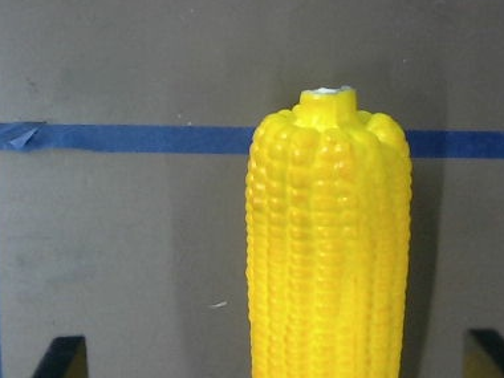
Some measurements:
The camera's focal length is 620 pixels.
Work out where to send the fingers, relative to themselves, to reach the corn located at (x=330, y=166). In cm, please. Count left and up and forward as positive.
(-1.8, 4.5, 1.8)
